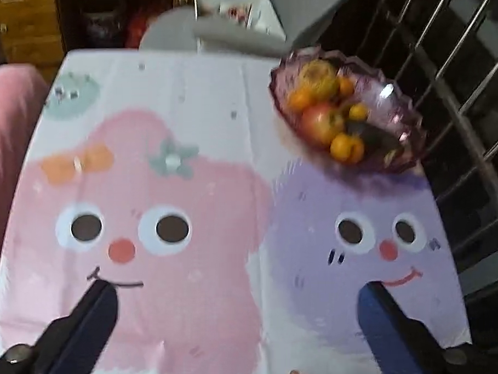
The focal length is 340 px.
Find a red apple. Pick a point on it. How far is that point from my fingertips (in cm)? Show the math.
Where the fingertips would meet: at (233, 283), depth ≈ 13.1 cm
Red apple: at (322, 121), depth ≈ 47.1 cm
Forward = object depth - fingertip depth = 47.1 - 13.1 = 34.0 cm
Right of the fingertips ≈ 12.9 cm
Down from the fingertips ≈ -14.2 cm
Distance = sqrt(forward^2 + right^2 + down^2) = sqrt(34.0^2 + 12.9^2 + (-14.2)^2) = 39.0 cm
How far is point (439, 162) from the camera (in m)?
0.670
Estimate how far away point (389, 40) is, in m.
0.816
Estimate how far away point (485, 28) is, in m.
0.488
